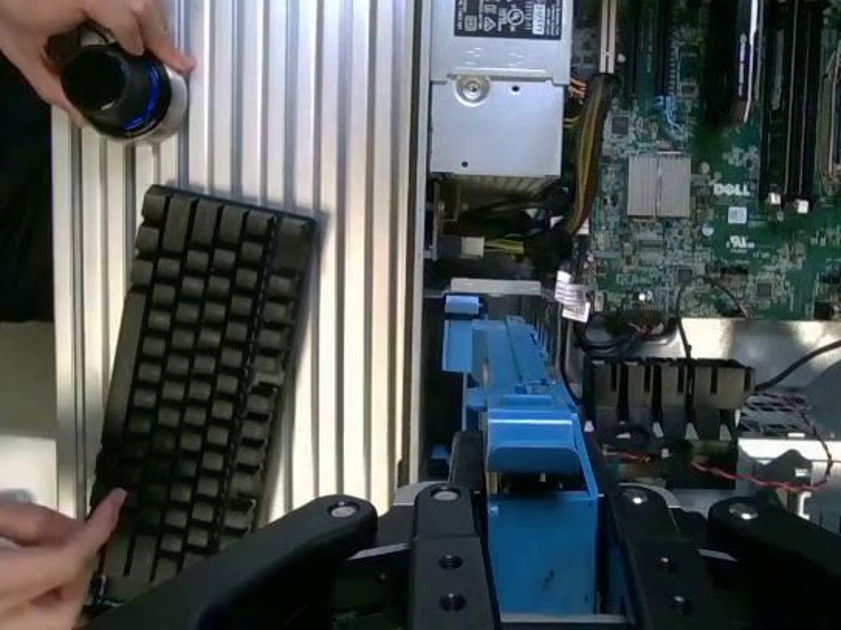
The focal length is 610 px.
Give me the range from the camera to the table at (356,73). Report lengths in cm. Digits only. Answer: 46.0
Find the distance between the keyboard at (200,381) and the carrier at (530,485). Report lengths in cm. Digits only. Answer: 38.3
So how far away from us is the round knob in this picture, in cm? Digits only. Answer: 39.9
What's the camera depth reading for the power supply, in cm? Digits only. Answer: 28.7
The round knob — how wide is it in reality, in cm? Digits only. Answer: 5.6
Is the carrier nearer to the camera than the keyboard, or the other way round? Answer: carrier
